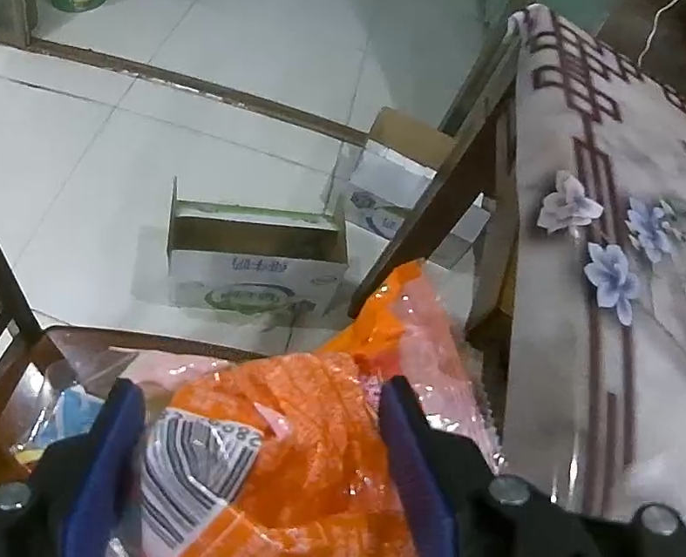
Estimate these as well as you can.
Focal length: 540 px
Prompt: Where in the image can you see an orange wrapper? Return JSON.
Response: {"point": [313, 472]}

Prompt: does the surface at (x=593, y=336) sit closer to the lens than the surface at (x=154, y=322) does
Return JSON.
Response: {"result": true}

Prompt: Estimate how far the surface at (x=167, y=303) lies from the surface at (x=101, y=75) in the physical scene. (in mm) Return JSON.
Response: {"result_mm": 721}

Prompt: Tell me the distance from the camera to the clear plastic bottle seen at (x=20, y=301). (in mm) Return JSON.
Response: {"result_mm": null}

